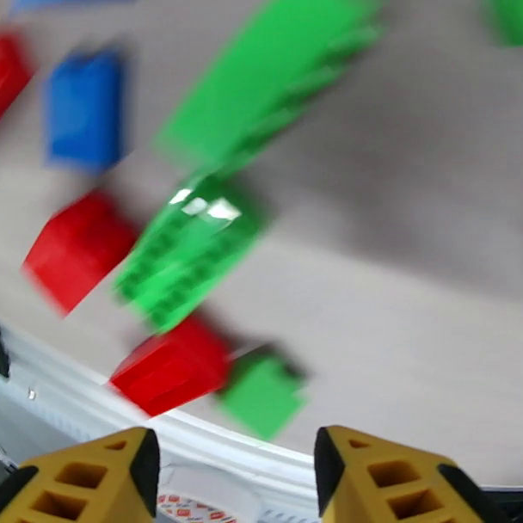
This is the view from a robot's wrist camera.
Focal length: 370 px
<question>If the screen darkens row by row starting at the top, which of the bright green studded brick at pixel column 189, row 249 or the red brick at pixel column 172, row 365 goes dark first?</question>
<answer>the bright green studded brick</answer>
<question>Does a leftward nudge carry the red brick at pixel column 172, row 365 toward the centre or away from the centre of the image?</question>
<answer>away from the centre</answer>
